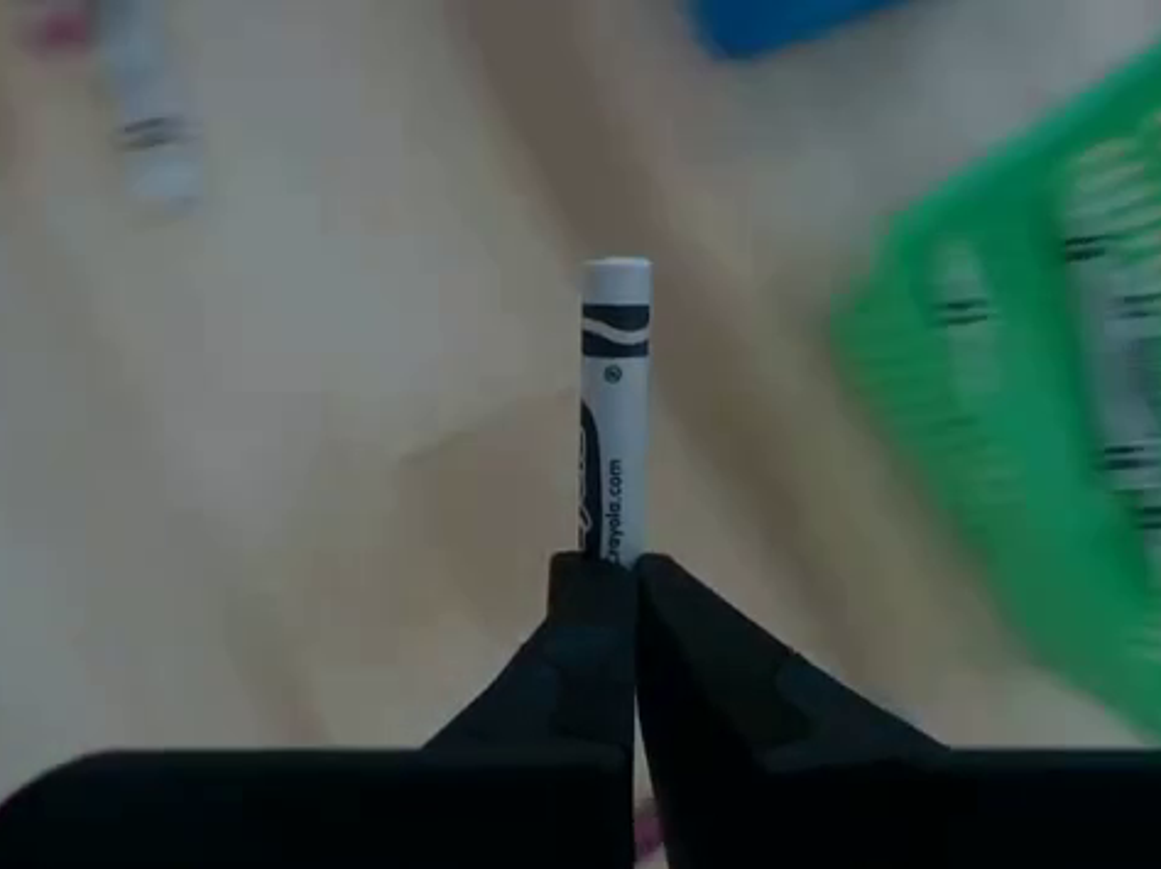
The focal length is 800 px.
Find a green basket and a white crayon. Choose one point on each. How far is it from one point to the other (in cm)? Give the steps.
Green basket: pixel (1142, 466), depth ≈ 22.3 cm
White crayon: pixel (616, 402), depth ≈ 9.5 cm
Difference in the image plane ≈ 15.7 cm
Depth difference = 22.3 − 9.5 = 12.8 cm
Distance = √(difference in the image plane² + depth difference²) = √(15.7² + 12.8²) = 20.3 cm
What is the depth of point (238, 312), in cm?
19.7
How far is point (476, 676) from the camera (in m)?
0.202
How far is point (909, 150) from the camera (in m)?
0.228
